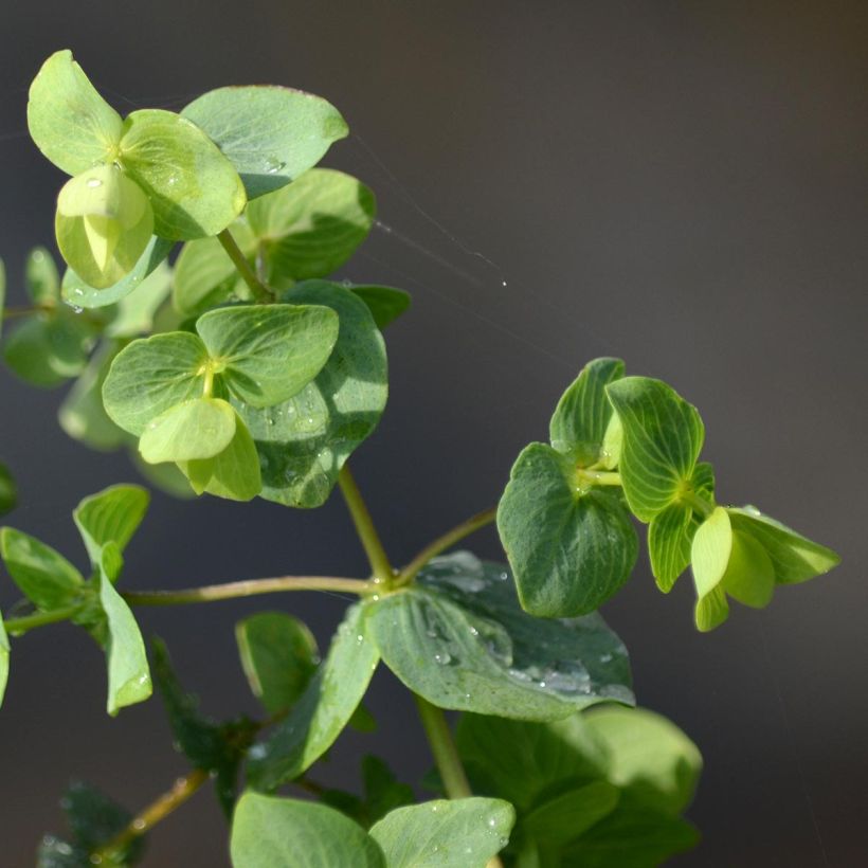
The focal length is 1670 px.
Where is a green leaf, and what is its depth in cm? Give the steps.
Pixel: (493, 646)
Endpoints: (366, 608), (629, 688)
Apparent span = √((629 − 366)² + (688 − 608)²) = 275 px
Actual span ≈ 2.3 cm
Depth = focal length × actual span ÷ apparent span = 1670 × 2.3 ÷ 275 = 14.0 cm
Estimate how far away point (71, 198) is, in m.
0.12
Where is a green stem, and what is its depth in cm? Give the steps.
Pixel: (247, 589)
Endpoints: (124, 597), (369, 582)
Apparent span = √((369 − 124)² + (597 − 582)²) = 245 px
Actual span ≈ 2.1 cm
Depth = focal length × actual span ÷ apparent span = 1670 × 2.1 ÷ 245 = 14.3 cm
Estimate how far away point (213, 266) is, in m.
0.15
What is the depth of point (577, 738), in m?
0.16
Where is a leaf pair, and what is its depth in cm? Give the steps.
Pixel: (223, 368)
Endpoints: (139, 440), (331, 311)
Apparent span = √((331 − 139)² + (440 − 311)²) = 231 px
Actual span ≈ 1.7 cm
Depth = focal length × actual span ÷ apparent span = 1670 × 1.7 ÷ 231 = 12.3 cm
